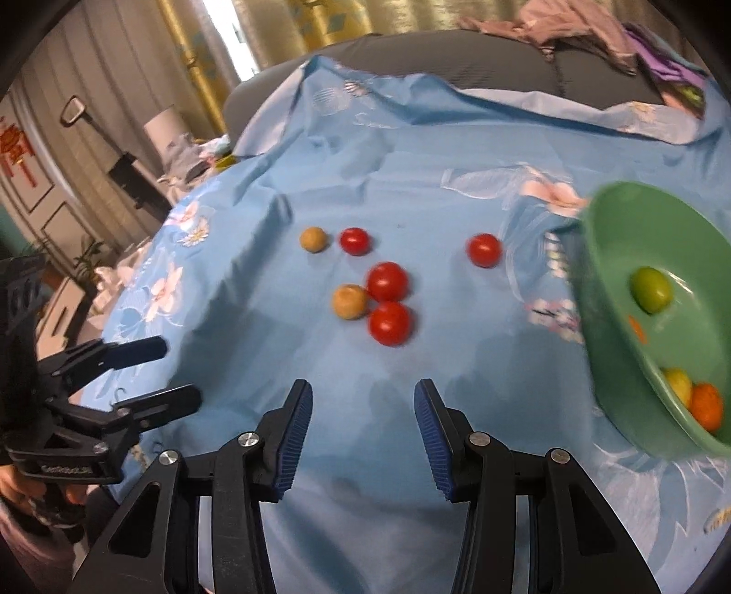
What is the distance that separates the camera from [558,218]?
0.556 ft

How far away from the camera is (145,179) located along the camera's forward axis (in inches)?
35.35

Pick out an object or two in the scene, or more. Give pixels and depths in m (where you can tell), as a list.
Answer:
- green fruit (651, 290)
- tan round fruit (350, 301): 0.194 m
- green bowl (607, 329)

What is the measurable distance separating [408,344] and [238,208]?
1.081 ft

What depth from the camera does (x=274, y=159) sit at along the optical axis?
43.7 cm

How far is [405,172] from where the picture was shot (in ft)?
0.87

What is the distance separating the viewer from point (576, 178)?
0.23 m

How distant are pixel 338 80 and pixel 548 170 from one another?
419mm

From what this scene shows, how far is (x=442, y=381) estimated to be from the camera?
16.4 cm

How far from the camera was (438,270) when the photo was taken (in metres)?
0.22

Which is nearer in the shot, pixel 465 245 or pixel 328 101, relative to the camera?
pixel 465 245

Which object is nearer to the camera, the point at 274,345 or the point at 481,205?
the point at 274,345

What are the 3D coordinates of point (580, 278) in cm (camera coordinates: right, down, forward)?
(12.8, -2.1, 13.0)

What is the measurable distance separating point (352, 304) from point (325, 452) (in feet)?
0.33

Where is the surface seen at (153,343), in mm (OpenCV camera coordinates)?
(-162, 23, 172)

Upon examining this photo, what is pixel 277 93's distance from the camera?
432mm

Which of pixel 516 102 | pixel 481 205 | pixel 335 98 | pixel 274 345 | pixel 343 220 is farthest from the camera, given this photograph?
pixel 335 98

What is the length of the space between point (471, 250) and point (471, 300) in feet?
0.14
